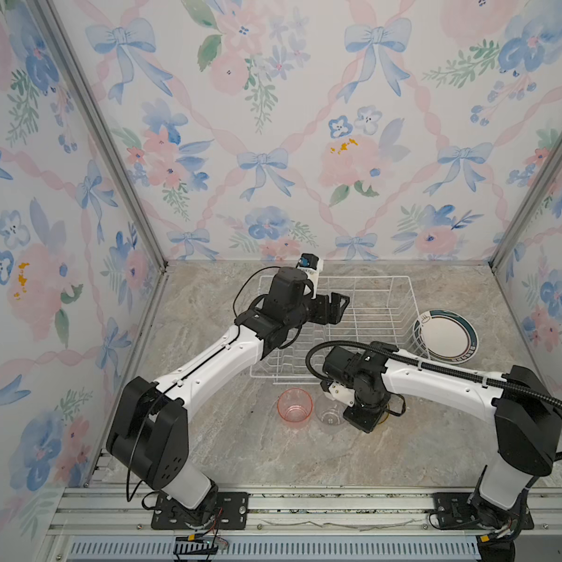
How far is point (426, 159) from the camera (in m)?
0.978
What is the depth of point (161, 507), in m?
0.755
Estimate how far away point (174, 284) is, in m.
1.172
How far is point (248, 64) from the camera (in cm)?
80.2
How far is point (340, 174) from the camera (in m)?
1.014
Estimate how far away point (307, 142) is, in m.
0.939
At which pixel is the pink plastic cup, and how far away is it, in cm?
(294, 404), 90.1 cm
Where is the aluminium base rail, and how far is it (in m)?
(276, 512), 0.767 m
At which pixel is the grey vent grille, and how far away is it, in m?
(80, 548), 0.717 m
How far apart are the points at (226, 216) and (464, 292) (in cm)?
81.5
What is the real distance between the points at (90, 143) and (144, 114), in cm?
15.5
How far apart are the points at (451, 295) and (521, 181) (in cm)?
38.8
